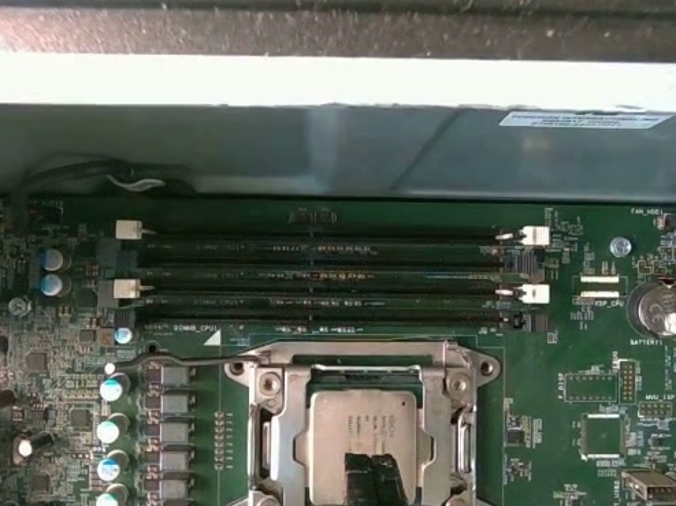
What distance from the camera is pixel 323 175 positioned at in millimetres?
173

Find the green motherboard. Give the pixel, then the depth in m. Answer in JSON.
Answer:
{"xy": [582, 382], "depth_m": 0.206}

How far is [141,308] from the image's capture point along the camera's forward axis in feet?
0.650

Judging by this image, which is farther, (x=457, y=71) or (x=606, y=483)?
(x=606, y=483)

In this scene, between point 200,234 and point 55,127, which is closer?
point 55,127

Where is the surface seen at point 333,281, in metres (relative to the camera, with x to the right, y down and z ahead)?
(-0.002, 0.010, 0.203)

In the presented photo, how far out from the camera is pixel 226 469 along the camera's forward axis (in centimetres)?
20.1

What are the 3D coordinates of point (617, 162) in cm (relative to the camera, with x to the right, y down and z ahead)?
(7.3, -2.4, 14.1)

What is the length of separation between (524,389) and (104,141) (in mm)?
168

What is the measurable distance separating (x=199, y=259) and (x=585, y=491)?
0.562 feet

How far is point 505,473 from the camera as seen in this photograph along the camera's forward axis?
0.670 feet

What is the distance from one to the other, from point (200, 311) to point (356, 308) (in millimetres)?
58

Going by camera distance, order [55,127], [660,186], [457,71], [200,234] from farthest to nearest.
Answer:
[200,234] → [660,186] → [55,127] → [457,71]

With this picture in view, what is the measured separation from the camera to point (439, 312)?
0.203 m

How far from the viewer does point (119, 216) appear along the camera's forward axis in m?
0.203

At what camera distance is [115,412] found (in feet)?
0.659

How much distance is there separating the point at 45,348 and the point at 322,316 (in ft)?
0.342

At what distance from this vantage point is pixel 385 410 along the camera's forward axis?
19.5cm
